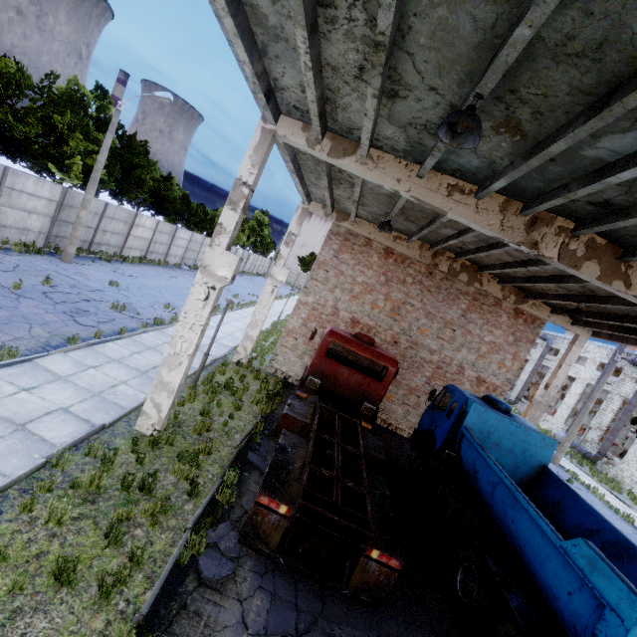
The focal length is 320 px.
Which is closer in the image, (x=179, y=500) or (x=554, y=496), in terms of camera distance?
(x=179, y=500)

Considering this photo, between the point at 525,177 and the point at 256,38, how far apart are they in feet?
16.4

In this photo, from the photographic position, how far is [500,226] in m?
6.68

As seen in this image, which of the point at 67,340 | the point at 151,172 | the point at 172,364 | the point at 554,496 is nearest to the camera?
the point at 172,364

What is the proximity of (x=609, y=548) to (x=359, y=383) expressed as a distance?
7.04m

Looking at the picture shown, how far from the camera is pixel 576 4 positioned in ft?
8.95

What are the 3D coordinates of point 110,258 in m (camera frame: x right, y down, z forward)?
(-14.23, -4.13, 21.84)

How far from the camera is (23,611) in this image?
394 cm

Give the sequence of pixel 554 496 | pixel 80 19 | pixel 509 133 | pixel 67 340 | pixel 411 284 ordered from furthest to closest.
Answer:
pixel 80 19
pixel 411 284
pixel 67 340
pixel 554 496
pixel 509 133

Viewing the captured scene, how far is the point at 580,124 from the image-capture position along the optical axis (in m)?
3.67

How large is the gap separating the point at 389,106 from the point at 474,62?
1.63 meters

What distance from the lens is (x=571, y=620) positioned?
496 cm

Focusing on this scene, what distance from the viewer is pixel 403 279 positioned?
14.5 meters

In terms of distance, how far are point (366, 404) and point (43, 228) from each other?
64.0ft

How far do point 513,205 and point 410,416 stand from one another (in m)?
11.1

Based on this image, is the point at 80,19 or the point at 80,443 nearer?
the point at 80,443

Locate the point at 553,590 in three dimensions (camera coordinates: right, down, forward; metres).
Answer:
(3.96, 4.57, 5.35)

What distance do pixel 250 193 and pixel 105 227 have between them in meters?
19.4

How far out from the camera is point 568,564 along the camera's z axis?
16.9 feet

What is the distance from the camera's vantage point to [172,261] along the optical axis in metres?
31.3

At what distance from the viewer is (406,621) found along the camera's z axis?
6109mm

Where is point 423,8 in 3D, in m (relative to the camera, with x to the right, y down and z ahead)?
(1.08, -3.19, 3.28)

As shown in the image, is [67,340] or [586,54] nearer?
[586,54]
